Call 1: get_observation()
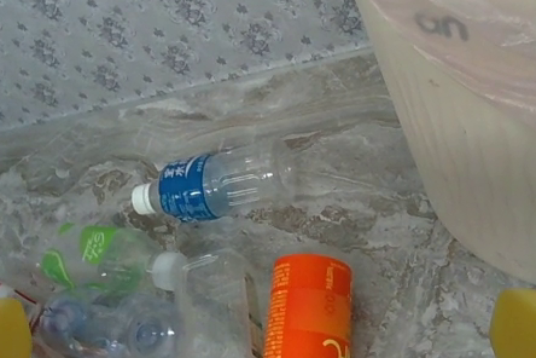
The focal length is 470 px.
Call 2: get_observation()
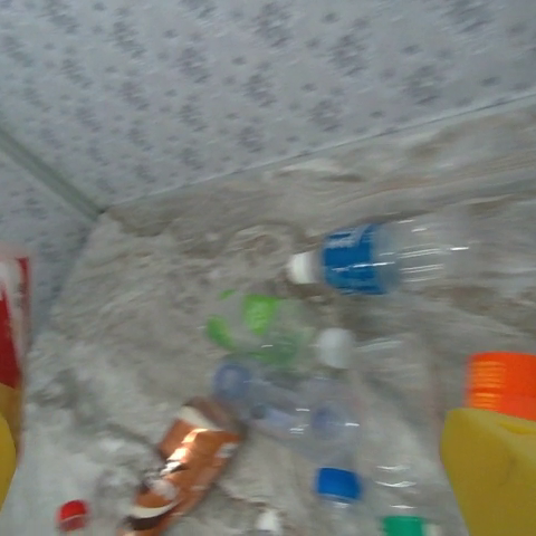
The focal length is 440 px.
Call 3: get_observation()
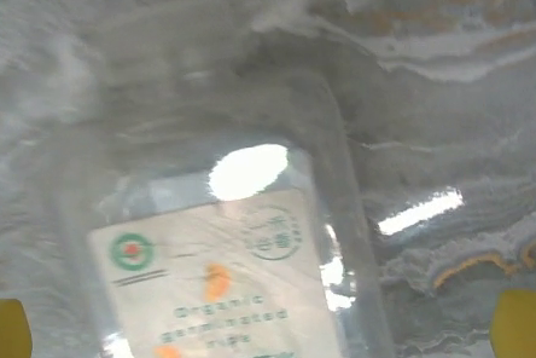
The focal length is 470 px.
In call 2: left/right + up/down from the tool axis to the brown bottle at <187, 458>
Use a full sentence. For a straight-on approach to the brown bottle at <187, 458>, shift the end effector 0.029 meters left and 0.224 meters down.
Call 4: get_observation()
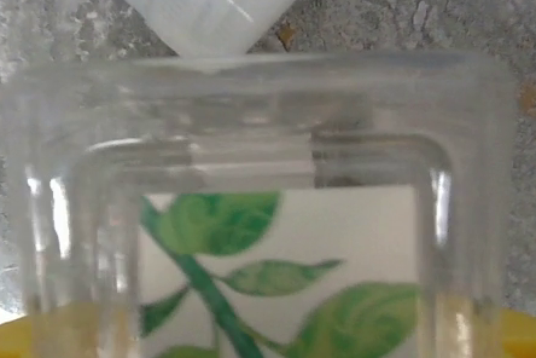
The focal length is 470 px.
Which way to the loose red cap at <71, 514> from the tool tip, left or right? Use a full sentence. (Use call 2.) To reach the loose red cap at <71, 514>, the hand has to go left.
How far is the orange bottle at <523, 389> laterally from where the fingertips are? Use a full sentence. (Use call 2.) Compared with the fingertips, the orange bottle at <523, 389> sits off to the side by 0.168 meters right.
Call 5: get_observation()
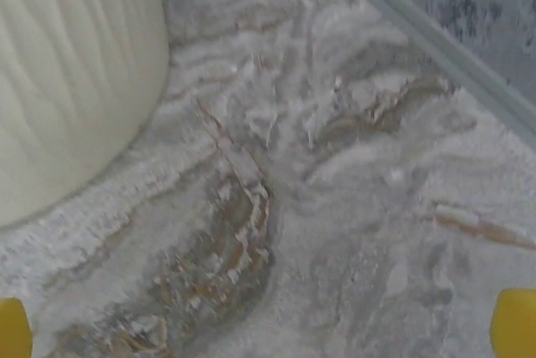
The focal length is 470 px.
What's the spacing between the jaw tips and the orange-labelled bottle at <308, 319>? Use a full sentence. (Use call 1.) The orange-labelled bottle at <308, 319> is located 0.231 meters from the end effector's fingertips.
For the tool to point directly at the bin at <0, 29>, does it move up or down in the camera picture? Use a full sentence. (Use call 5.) Judging by the wrist camera, the tool tip reaches alignment with the bin at <0, 29> by moving up.
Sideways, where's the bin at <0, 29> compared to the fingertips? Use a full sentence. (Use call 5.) To line the gripper up with the bin at <0, 29>, it needs to move 0.089 meters left.
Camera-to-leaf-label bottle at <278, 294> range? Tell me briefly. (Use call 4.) The depth of the leaf-label bottle at <278, 294> is 0.048 meters.
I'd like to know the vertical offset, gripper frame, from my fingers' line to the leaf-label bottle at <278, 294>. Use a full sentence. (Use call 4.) Aligning the fingers with the leaf-label bottle at <278, 294>, as seen in the wrist camera, takes a vertical move of 0.037 meters up.
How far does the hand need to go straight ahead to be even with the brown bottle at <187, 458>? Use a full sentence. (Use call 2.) Projected onto the approach axis, the distance from the fingertips to the brown bottle at <187, 458> comes to 0.189 meters.
